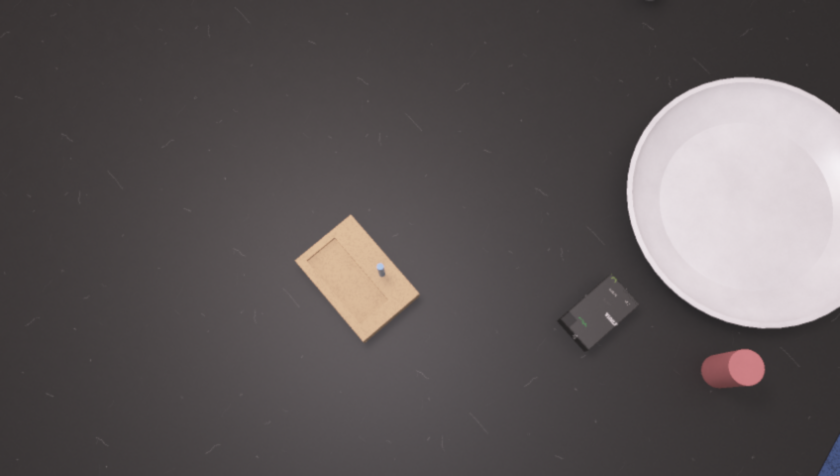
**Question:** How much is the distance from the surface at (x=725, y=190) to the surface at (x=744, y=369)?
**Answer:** 0.190 m

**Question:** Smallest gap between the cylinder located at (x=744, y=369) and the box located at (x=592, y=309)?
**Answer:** 0.082 m

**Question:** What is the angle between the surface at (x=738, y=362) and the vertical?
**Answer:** 90 deg

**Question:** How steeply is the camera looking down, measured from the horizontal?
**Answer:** 78 deg

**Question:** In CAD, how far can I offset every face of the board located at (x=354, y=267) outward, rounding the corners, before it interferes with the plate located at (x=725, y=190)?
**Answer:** 0.211 m

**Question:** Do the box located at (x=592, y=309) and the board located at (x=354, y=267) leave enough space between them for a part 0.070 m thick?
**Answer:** yep

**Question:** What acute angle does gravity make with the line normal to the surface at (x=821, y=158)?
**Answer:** 27 deg

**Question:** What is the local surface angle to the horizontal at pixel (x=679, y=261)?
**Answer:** 26 deg

